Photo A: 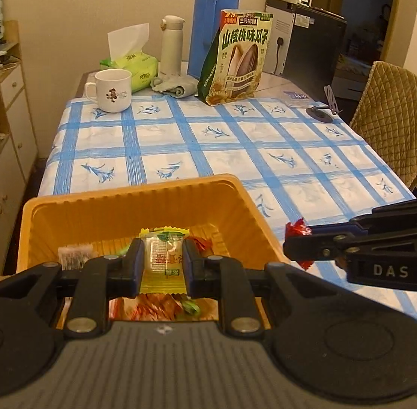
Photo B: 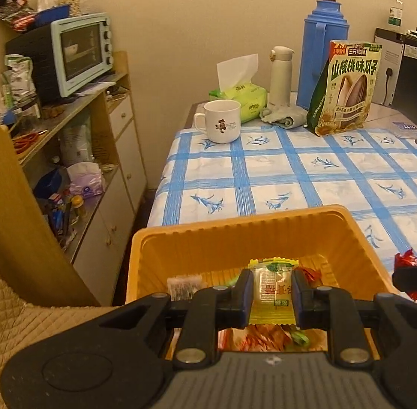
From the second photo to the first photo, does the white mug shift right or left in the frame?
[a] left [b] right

a

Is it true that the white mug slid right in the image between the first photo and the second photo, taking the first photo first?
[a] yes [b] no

a

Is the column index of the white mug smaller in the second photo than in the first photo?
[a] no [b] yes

a

